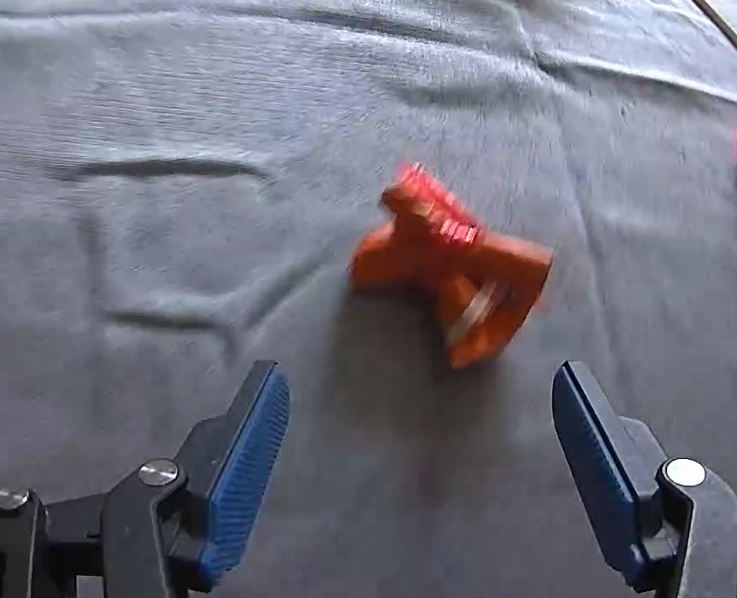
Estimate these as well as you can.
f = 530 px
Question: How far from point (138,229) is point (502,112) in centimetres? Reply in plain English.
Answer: Estimated: 18.5 centimeters.

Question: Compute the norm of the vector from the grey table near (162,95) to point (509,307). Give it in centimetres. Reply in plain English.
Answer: Just about 18.8 centimeters.

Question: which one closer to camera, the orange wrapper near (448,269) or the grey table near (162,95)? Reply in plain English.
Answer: The orange wrapper is the nearer one.

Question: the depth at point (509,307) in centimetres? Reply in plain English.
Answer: 18.5 centimeters from the camera.

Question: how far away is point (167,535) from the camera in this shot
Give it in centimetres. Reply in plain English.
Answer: Depth: 7.2 centimeters.

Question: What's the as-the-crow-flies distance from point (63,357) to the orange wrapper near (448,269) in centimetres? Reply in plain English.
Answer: Roughly 14.8 centimeters in a straight line.

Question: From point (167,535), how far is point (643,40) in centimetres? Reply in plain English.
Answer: Looks like 39.6 centimeters.

